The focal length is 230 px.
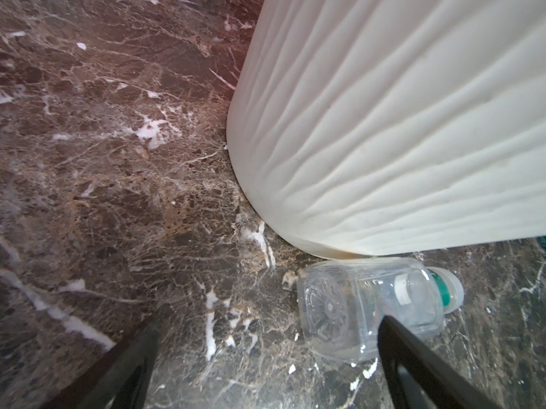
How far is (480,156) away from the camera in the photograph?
7.6 cm

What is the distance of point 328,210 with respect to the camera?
0.14m

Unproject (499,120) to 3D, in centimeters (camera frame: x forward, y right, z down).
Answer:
(6.7, 6.5, -2.3)

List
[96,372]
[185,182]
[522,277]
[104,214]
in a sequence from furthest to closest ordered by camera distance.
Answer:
[522,277] → [185,182] → [104,214] → [96,372]

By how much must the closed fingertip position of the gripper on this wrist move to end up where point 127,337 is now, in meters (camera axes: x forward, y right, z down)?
(-0.016, -0.047, -0.005)

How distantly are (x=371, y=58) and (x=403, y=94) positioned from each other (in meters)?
0.02

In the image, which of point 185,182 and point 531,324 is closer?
point 185,182

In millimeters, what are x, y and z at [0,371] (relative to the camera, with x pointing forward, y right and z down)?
(108, -131, 75)

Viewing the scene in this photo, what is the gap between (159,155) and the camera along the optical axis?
0.18 m

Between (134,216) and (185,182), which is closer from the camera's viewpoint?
(134,216)

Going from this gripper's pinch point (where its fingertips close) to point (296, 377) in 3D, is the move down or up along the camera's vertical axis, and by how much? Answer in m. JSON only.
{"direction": "down", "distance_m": 0.071}

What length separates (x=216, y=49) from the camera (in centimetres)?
24.3

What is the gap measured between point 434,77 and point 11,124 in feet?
0.74

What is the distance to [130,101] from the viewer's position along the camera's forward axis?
7.09 inches

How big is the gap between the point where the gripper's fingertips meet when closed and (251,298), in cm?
8.3

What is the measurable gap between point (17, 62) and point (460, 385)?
27.9cm

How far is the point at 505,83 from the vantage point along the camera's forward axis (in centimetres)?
6.2

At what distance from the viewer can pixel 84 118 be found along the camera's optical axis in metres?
0.16

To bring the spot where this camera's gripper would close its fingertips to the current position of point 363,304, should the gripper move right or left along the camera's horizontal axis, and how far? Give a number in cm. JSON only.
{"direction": "right", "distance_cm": 6.1}

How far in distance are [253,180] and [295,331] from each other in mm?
115

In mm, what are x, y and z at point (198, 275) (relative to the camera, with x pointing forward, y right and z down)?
(163, -53, 47)

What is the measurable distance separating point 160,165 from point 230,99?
0.330 feet

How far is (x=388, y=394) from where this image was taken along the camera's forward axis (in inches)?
8.06

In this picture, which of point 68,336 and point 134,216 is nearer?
point 68,336

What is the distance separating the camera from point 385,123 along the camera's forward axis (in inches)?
3.41

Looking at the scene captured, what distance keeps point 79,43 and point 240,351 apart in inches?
9.98

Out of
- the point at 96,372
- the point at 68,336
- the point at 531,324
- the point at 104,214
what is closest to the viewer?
the point at 96,372
